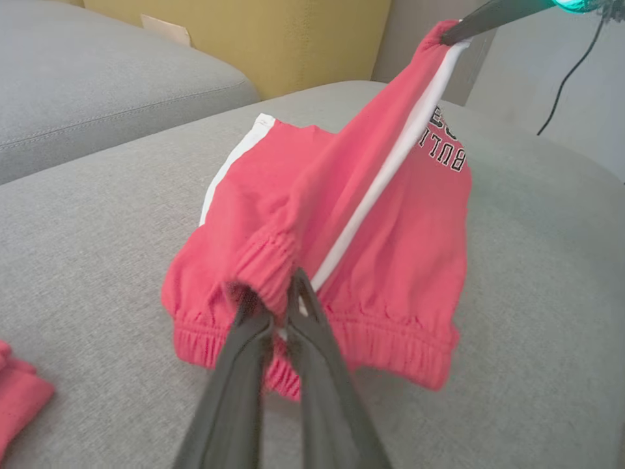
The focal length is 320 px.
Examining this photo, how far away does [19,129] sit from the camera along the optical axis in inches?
15.34

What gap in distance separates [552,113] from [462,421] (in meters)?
0.961

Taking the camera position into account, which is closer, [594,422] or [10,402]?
[10,402]

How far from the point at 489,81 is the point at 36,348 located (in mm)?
1124

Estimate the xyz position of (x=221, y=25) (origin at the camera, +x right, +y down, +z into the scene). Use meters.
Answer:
(-0.209, -0.480, 0.719)

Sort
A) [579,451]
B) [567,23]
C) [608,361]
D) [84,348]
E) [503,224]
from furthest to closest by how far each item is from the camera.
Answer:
[567,23] → [503,224] → [608,361] → [579,451] → [84,348]

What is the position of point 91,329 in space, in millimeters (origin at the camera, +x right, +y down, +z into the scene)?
(-119, 52, 157)

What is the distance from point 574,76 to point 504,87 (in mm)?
155

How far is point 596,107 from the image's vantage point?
79.6 centimetres

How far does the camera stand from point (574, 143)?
2.764 feet

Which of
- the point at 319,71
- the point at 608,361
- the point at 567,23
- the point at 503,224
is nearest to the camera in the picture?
the point at 608,361

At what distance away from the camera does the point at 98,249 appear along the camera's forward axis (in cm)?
19.8

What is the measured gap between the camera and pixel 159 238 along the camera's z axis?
0.697ft

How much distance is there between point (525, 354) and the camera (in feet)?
0.683

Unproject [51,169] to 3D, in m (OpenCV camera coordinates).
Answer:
(-0.259, -0.065, 0.287)

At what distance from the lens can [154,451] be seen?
0.125 meters

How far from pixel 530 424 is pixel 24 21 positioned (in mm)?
1206

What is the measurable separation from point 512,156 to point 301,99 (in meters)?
0.292

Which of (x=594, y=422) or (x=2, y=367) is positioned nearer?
(x=2, y=367)

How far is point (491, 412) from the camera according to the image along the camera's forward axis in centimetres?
17.6

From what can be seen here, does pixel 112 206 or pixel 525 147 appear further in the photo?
pixel 525 147

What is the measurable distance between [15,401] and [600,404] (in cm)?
31.7

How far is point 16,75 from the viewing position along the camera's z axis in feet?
1.508
